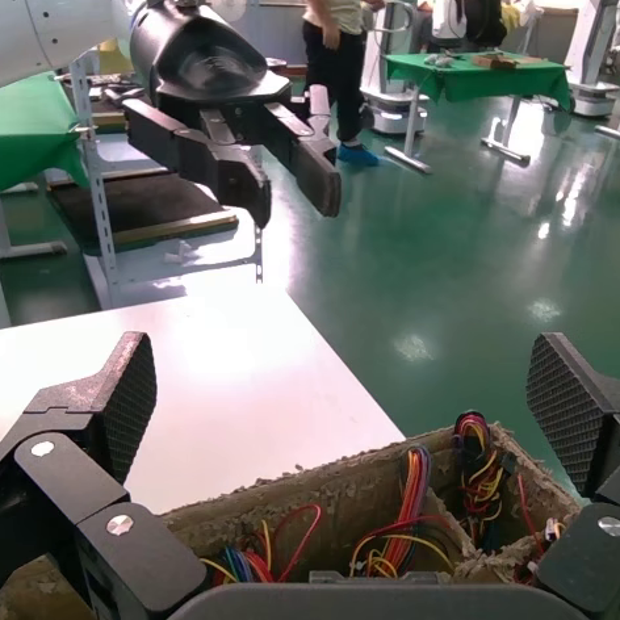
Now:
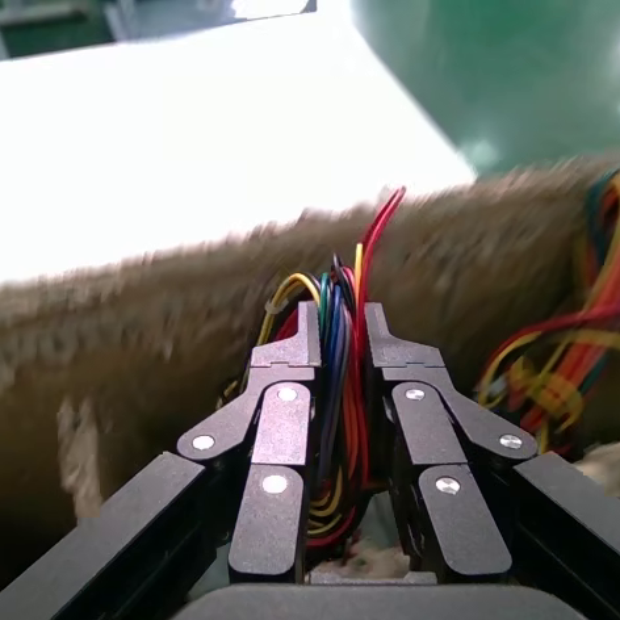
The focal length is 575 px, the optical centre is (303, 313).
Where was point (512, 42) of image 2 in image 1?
[422, 273]
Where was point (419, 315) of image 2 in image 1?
[321, 526]
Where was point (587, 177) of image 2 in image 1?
[398, 451]
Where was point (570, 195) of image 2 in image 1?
[391, 460]
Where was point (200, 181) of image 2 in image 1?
[177, 420]
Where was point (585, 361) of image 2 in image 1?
[398, 547]
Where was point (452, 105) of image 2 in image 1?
[376, 326]
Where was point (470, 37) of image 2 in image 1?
[388, 269]
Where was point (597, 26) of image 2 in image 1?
[487, 260]
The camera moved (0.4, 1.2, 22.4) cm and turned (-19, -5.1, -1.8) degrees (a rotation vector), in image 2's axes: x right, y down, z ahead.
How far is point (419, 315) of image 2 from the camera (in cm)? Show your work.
Match in image 1: (321, 526)
Lens distortion: small
Corrected for the turn = (321, 526) rotated by (19, 5.1, 1.8) degrees = (367, 328)
Disparity in x = 367 - 419 = -52 px
Pixels from centre = 367 - 303 = 64 px
Depth = (focal length * move right - pixels from centre * move ahead) / disparity = (575 * 0.4 - 64 * 22.4) / (-52) = (230 - 1433.6) / (-52) = -1203.6 / (-52) = 23.1 cm
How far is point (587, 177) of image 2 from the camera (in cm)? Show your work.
Match in image 1: (398, 451)
Lens distortion: small
Corrected for the turn = (398, 451) rotated by (19, 5.1, 1.8) degrees = (448, 262)
Disparity in x = 448 - 587 = -139 px
Pixels from centre = 448 - 303 = 145 px
Depth = (focal length * move right - pixels from centre * move ahead) / disparity = (575 * 0.4 - 145 * 22.4) / (-139) = (230 - 3248) / (-139) = -3018 / (-139) = 21.7 cm
